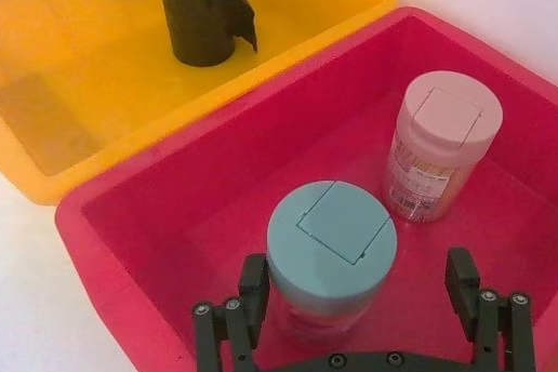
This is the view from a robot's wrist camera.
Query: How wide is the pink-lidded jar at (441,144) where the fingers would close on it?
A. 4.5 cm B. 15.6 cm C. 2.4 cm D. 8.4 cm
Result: A
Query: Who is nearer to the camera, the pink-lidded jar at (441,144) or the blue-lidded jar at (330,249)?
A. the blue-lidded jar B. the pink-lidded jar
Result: A
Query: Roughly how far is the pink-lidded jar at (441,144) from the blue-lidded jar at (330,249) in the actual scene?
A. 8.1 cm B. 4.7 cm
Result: A
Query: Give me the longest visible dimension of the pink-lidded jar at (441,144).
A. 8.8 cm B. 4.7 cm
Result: A
